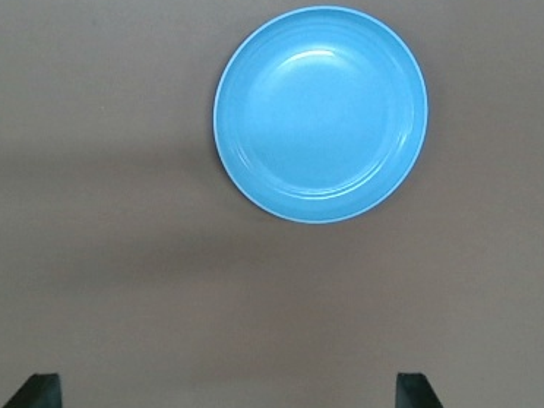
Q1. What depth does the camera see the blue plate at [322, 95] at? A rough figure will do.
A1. 53 centimetres

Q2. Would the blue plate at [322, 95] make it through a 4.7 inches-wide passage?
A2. no

